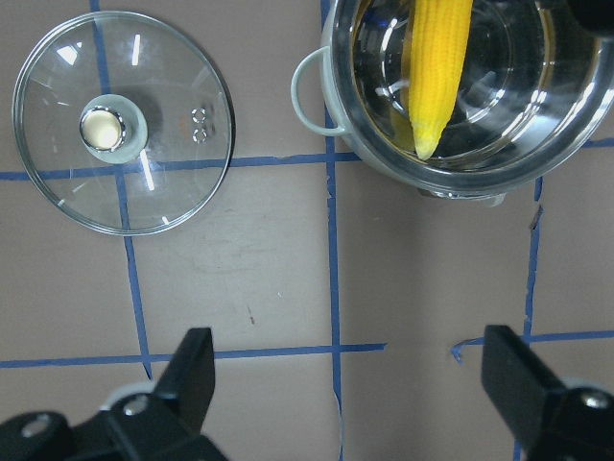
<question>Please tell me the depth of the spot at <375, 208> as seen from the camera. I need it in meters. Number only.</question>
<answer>0.519</answer>
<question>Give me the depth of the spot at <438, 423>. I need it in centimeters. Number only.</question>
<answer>59.0</answer>
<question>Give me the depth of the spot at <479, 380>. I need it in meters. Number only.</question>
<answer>0.575</answer>
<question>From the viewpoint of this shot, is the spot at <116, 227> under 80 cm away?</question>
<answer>Yes.</answer>
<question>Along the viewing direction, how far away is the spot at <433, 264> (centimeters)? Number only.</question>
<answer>53.6</answer>
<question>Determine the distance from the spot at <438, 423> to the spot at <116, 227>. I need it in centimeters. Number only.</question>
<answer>47.5</answer>
